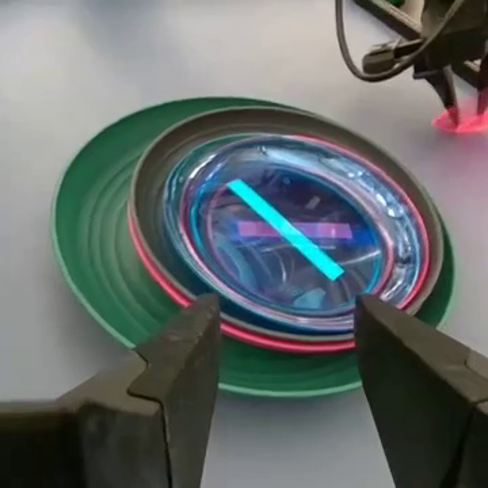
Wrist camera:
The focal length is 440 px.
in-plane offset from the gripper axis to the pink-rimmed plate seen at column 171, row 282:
left by 0.052 m, then down by 0.044 m
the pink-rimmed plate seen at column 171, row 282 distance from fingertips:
0.134 m
